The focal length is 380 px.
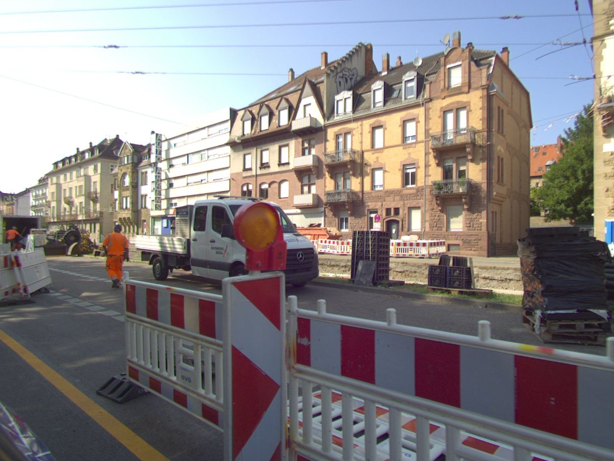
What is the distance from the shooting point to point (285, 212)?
10393 millimetres

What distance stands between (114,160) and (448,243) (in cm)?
6795

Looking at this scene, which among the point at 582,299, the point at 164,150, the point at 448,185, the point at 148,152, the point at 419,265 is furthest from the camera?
the point at 148,152

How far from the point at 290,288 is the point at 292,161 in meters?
30.2

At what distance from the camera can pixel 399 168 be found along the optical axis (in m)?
30.7

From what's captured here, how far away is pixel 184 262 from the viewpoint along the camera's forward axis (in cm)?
1140

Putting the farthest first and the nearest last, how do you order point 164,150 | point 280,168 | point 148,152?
point 148,152
point 164,150
point 280,168

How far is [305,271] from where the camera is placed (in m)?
8.93

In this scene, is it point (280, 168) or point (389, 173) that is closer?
point (389, 173)

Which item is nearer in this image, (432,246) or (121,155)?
(432,246)

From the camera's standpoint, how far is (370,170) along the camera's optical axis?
107 ft

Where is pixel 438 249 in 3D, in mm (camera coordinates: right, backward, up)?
(8693, -25155, -1195)

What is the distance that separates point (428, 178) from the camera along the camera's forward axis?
1133 inches

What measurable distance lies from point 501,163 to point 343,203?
12521 millimetres

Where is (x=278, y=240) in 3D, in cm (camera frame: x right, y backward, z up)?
(-62, -862, -23)

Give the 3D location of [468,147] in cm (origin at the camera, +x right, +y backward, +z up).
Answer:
(1110, -2610, 553)

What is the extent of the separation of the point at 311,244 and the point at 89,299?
521cm

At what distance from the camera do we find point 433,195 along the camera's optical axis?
28496mm

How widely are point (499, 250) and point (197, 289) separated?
976 inches

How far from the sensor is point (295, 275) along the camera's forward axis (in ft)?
28.0

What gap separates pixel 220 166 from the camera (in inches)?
1843

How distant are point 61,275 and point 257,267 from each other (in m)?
9.92

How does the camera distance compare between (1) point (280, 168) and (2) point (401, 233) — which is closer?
(2) point (401, 233)
